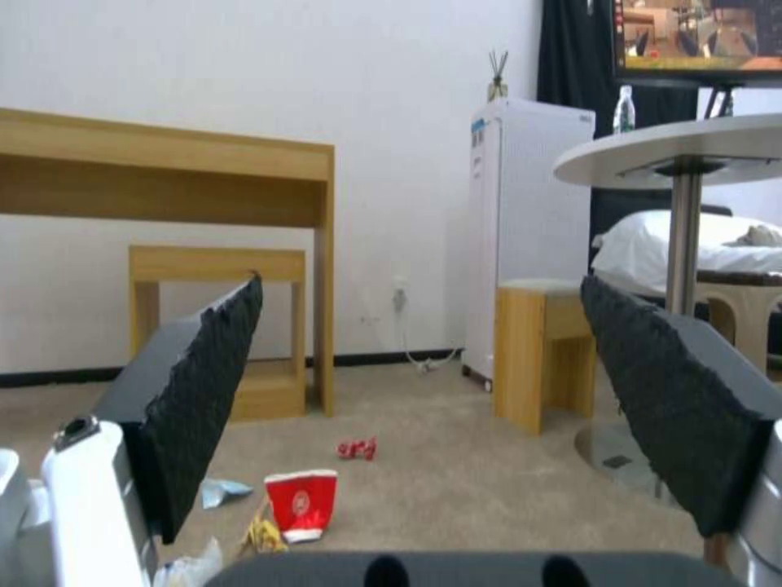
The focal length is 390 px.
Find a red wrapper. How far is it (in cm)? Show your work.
Pixel: (300, 496)
Opposite edges: (273, 510), (333, 502)
Apparent span = √((333 − 273)² + (510 − 502)²) = 61 px
Actual span ≈ 13.4 cm
Distance from the camera = focal length × actual span ÷ apparent span = 390 × 13.4 ÷ 61 = 85.7 cm
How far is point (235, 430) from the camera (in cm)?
136.4
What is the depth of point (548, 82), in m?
2.506
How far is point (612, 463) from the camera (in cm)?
121.9
